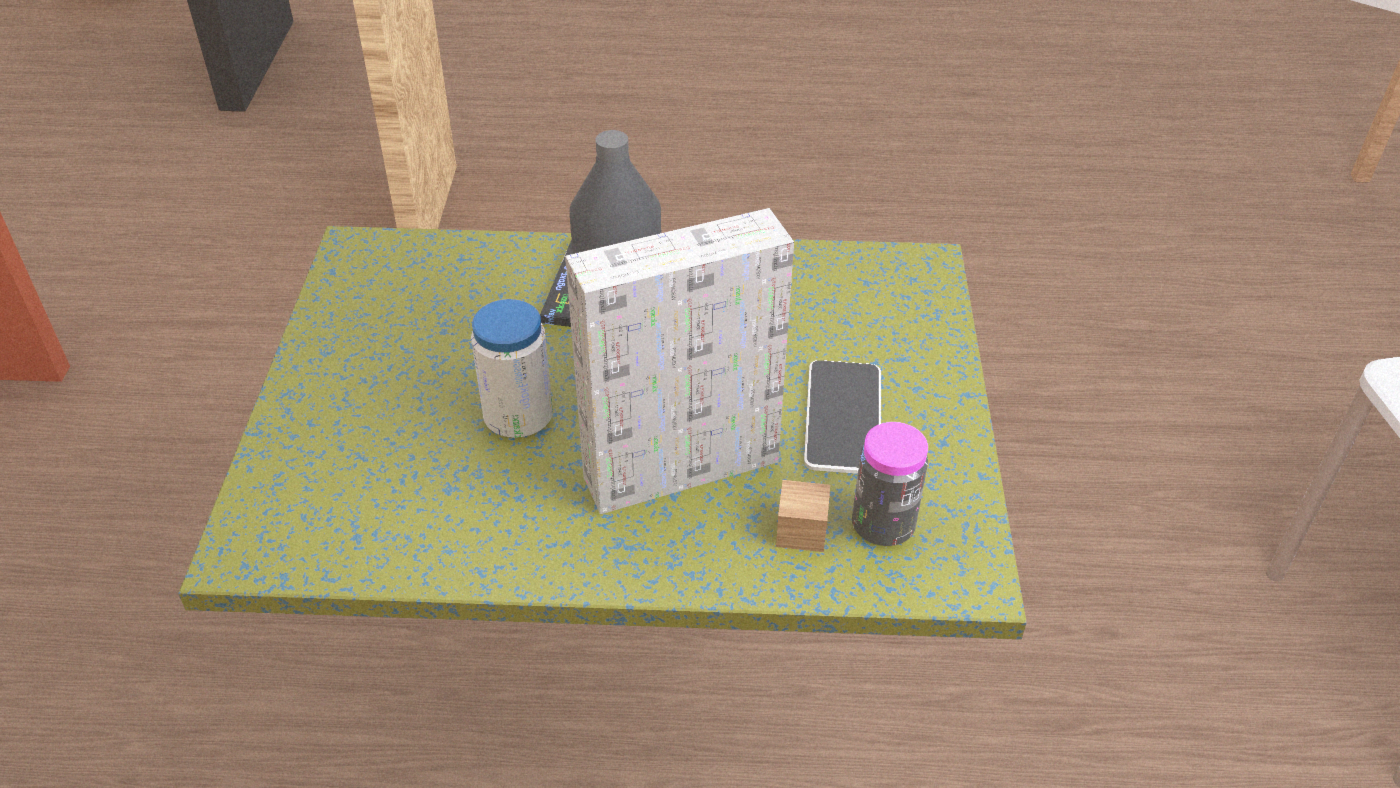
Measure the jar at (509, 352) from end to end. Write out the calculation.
True size ≈ 14.3 cm
Edges: (503, 300), (520, 436)
Apparent size = √((520 - 503)² + (436 - 300)²) = 137 px
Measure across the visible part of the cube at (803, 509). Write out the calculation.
True size ≈ 6.4 cm
Edges: (799, 549), (806, 482)
Apparent size = √((806 - 799)² + (549 - 482)²) = 67 px
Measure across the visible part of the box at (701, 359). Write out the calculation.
True size ≈ 20.0 cm
Edges: (575, 370), (785, 352)
Apparent size = √((785 - 575)² + (370 - 352)²) = 211 px
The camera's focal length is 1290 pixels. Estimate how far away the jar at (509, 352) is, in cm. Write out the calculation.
Depth = focal length · true size / apparent size = 1290 · 14.3 / 137 = 134.6 cm
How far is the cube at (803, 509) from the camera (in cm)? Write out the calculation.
Depth = focal length · true size / apparent size = 1290 · 6.4 / 67 = 123.2 cm
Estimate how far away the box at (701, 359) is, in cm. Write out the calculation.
Depth = focal length · true size / apparent size = 1290 · 20.0 / 211 = 122.3 cm
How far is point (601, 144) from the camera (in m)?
1.181
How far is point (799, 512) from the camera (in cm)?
121.4
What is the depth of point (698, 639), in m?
2.041
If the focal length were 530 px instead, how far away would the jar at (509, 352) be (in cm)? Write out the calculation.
Depth = focal length · true size / apparent size = 530 · 14.3 / 137 = 55.3 cm
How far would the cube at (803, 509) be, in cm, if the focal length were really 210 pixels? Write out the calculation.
Depth = focal length · true size / apparent size = 210 · 6.4 / 67 = 20.1 cm
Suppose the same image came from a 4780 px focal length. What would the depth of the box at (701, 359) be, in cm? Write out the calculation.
Depth = focal length · true size / apparent size = 4780 · 20.0 / 211 = 453.1 cm
